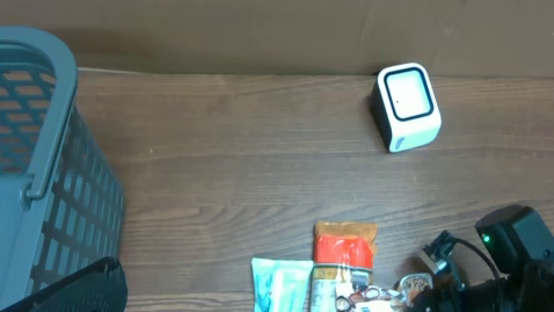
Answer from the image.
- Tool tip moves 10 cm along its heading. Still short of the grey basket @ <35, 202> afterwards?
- yes
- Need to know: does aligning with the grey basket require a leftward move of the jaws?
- yes
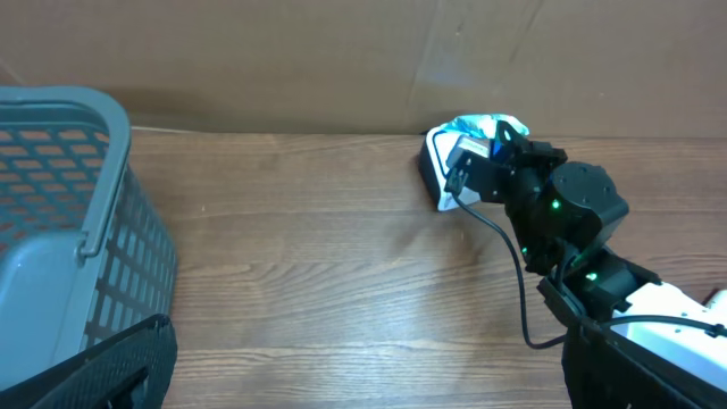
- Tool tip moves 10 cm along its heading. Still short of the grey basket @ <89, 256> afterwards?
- yes
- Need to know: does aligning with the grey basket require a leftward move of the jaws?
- yes
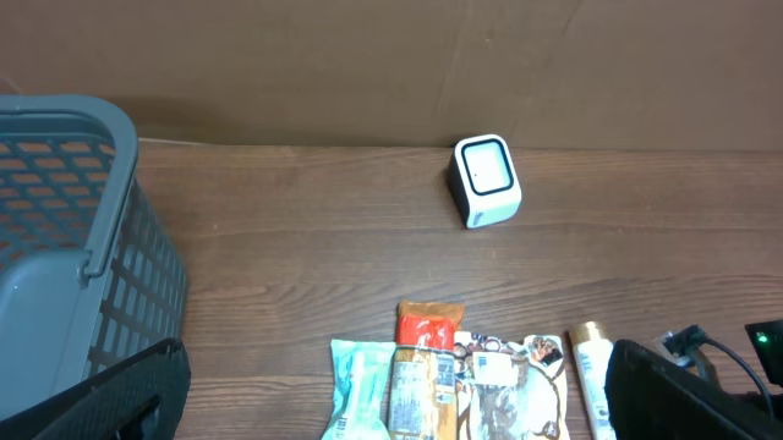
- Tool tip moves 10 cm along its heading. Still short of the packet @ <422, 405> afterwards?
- yes
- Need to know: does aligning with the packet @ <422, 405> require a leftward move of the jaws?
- no
